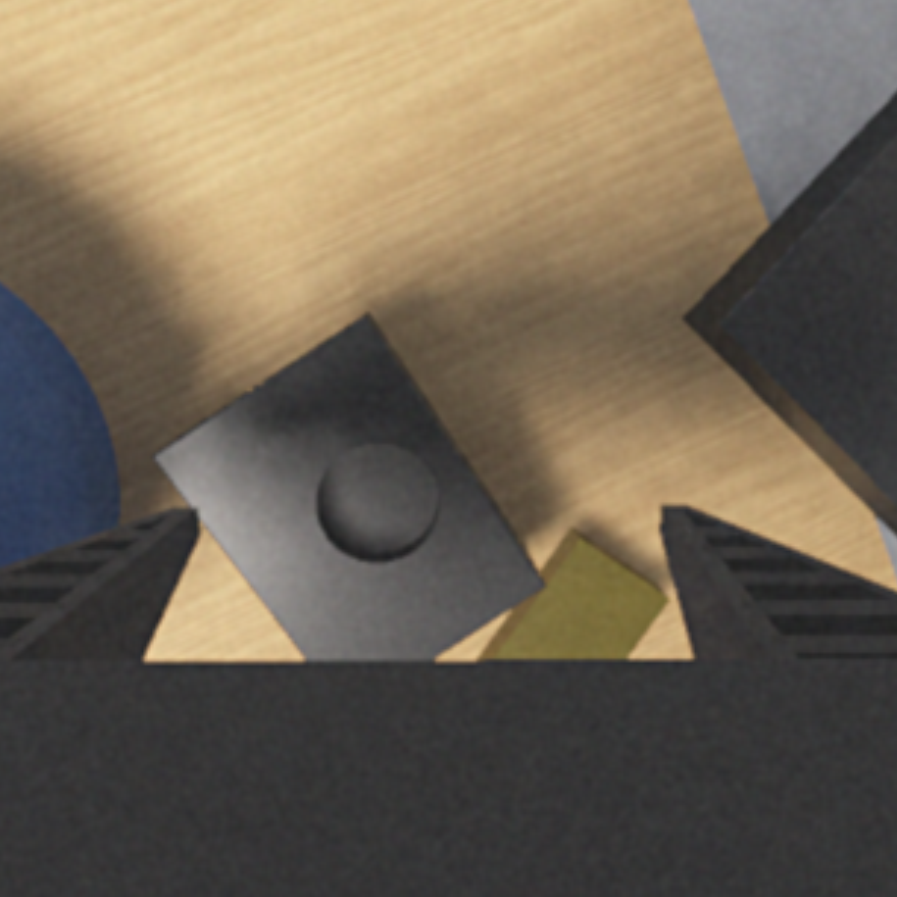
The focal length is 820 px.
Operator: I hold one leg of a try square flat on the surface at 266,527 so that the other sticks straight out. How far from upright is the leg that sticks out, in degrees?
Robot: 0
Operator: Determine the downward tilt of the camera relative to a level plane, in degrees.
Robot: 78
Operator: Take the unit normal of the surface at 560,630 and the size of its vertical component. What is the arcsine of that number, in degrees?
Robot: 90
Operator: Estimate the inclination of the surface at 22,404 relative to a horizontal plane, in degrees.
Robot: 89
